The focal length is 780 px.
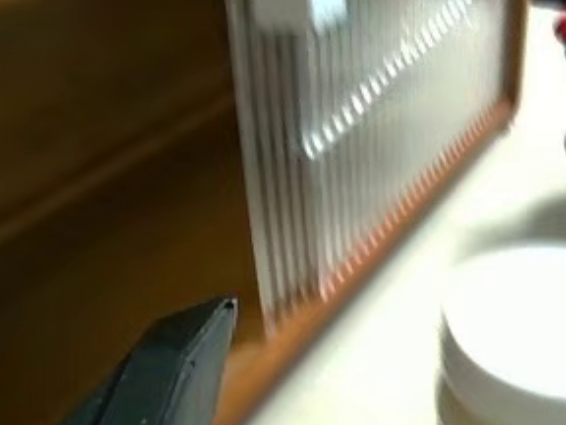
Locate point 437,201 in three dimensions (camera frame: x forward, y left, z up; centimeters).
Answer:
(40.4, -8.1, 0.6)

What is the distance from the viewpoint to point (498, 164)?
0.439 metres

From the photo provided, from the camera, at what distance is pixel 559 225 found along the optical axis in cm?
37.8

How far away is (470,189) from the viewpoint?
41.6 centimetres

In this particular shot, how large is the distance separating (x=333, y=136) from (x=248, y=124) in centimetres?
4.3

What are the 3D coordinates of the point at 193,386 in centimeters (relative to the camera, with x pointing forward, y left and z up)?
(8.8, 1.0, -2.0)

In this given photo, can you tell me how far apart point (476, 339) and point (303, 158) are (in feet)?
0.360

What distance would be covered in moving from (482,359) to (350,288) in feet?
0.500

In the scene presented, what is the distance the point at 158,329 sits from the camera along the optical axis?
9.6 cm

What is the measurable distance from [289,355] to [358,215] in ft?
0.198

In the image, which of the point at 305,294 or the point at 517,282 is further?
the point at 305,294

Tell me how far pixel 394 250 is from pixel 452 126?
0.072 meters

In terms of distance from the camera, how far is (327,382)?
0.278 meters

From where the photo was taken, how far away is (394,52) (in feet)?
0.993

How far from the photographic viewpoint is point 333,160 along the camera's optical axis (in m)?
0.273

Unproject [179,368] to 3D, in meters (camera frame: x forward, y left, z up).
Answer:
(0.086, 0.011, -0.017)

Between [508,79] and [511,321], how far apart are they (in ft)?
1.053

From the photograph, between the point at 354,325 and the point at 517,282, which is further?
the point at 354,325

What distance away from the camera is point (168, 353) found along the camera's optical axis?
0.293ft

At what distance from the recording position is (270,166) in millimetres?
245
